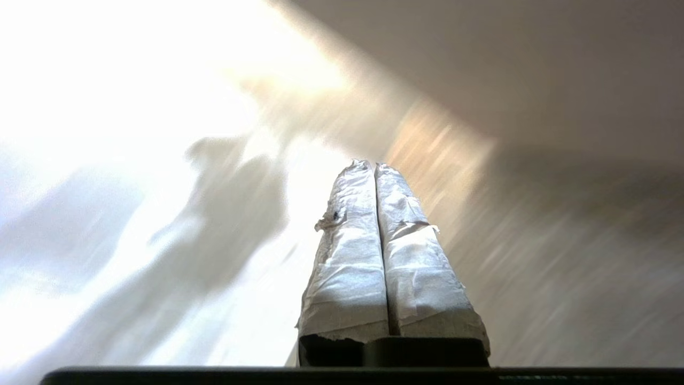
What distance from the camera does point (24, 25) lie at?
378 millimetres

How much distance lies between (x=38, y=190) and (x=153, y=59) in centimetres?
21.1

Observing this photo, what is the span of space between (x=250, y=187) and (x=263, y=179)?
0.072 ft

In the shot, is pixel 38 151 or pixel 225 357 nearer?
pixel 38 151

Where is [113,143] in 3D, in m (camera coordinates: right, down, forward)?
(-0.293, -0.064, 0.436)

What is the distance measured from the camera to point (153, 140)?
1.487 ft

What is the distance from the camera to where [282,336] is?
0.588 m

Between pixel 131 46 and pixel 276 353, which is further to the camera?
pixel 276 353

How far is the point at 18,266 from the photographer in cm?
42.3

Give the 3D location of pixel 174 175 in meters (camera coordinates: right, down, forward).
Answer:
(-0.232, -0.024, 0.472)

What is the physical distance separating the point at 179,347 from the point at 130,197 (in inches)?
9.70

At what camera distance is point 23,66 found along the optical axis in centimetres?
38.5

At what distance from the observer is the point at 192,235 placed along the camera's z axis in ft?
1.641

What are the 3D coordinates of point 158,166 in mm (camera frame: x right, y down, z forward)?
(-249, -36, 462)

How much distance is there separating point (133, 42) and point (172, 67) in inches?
1.91

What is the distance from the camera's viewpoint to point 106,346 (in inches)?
19.23

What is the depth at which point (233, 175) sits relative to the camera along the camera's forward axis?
0.504 meters

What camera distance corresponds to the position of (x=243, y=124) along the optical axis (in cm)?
49.5

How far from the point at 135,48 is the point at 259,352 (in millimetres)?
488

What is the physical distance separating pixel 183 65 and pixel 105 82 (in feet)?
0.305
